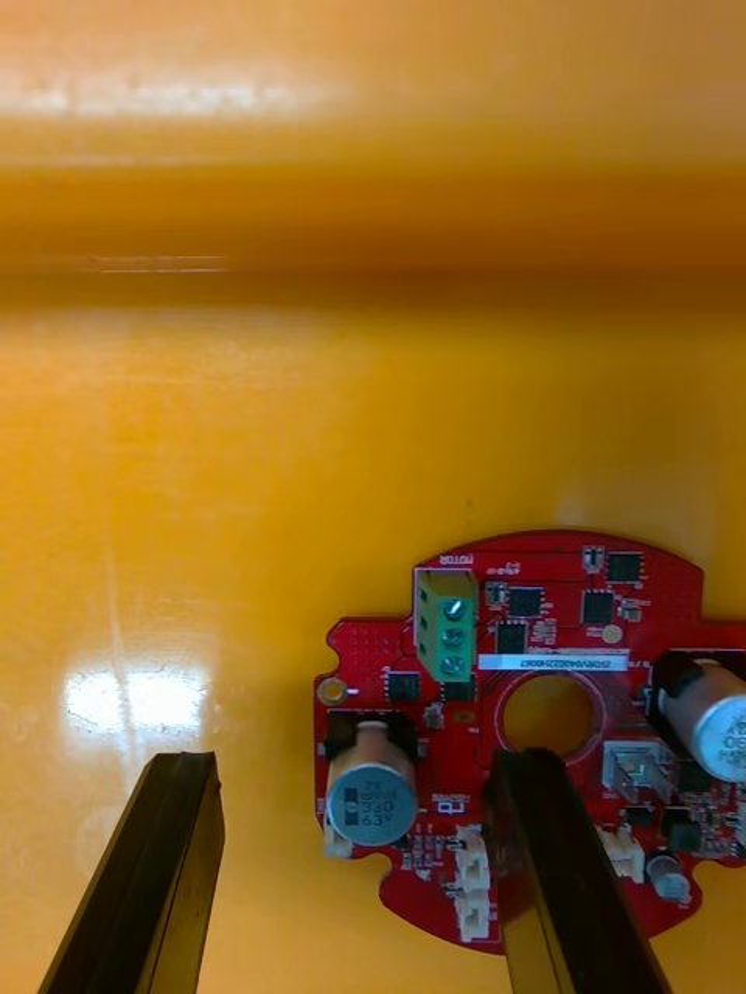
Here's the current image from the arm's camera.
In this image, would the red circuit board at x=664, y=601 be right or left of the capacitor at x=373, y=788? Right
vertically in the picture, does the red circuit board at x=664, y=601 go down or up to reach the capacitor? Down
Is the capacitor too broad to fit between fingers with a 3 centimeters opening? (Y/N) N
